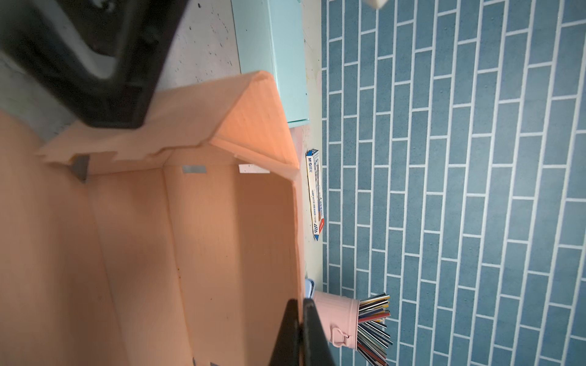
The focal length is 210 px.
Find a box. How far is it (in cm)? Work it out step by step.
Location: (312, 156)
Opposite edges: (312, 149), (319, 234)
Size in the image = √((319 - 312)² + (234 - 149)²) = 85 px
Actual size ≈ 19.1 cm
Depth = focal length · actual size / size in the image = 210 · 19.1 / 85 = 47.2 cm
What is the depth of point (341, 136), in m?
0.58
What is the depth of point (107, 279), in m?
0.12
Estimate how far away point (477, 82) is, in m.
0.46
